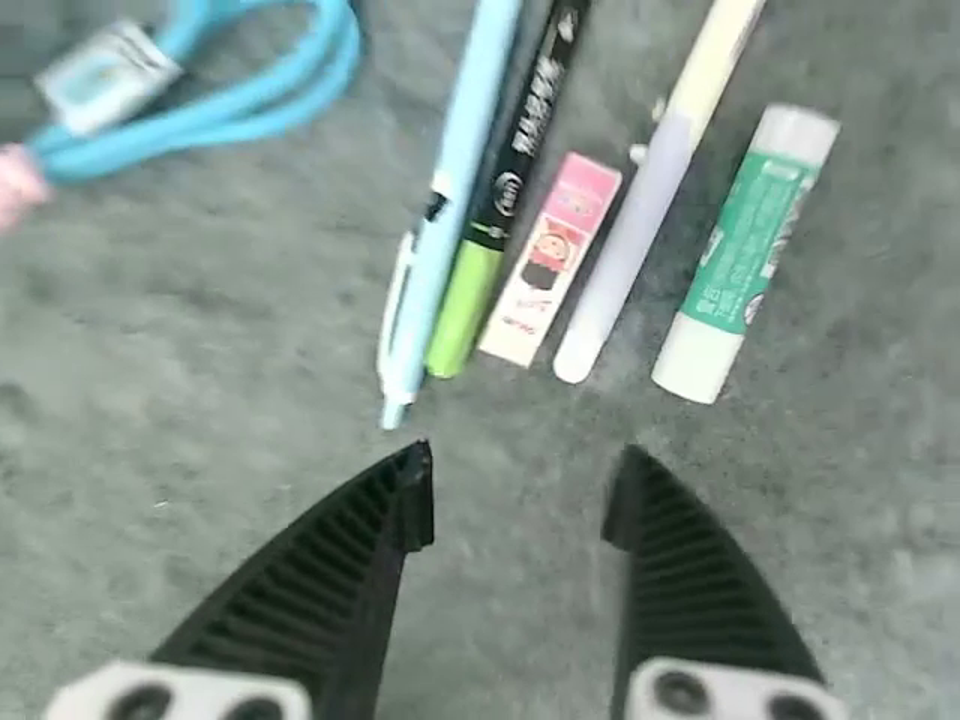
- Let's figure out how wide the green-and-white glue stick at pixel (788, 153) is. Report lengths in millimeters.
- Maybe 19 millimeters.
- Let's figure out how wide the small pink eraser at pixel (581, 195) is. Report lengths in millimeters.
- Maybe 16 millimeters.
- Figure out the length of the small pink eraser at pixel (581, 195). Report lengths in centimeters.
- It's 6 centimeters long.
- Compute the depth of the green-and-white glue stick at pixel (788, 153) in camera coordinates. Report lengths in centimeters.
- It's 18 centimeters away.
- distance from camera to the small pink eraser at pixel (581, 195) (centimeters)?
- Around 19 centimeters.
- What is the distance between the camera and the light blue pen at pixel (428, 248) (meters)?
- 0.20 meters, roughly.
